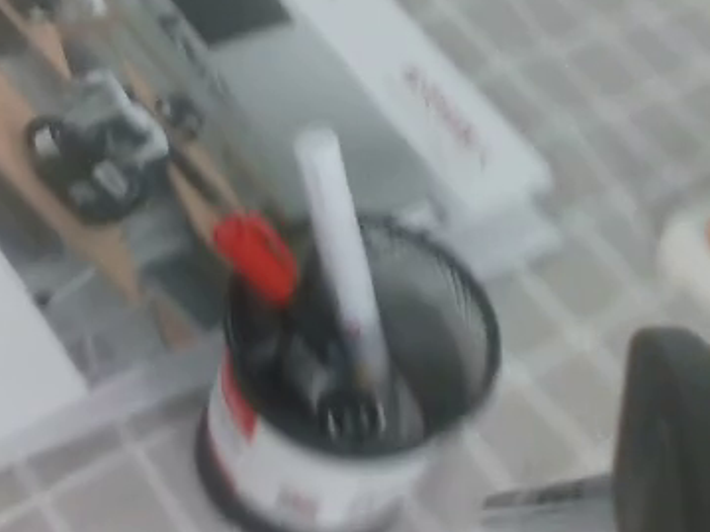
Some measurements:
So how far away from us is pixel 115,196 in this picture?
48.4 cm
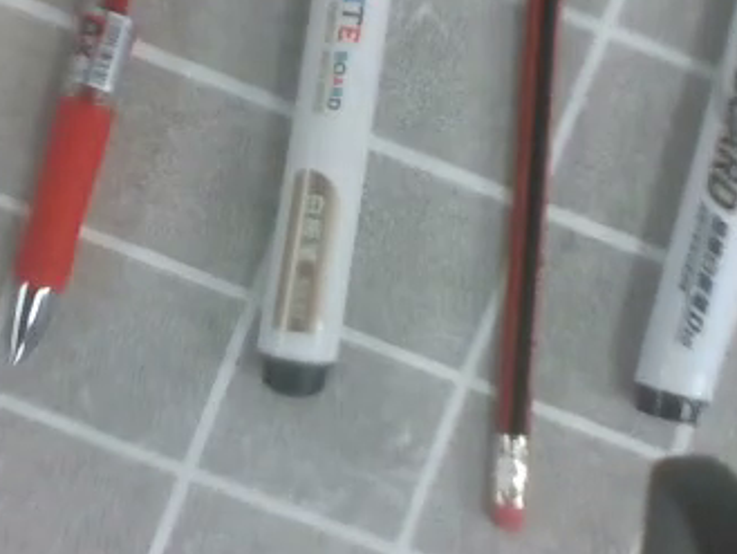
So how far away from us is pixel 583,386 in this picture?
29.4 cm
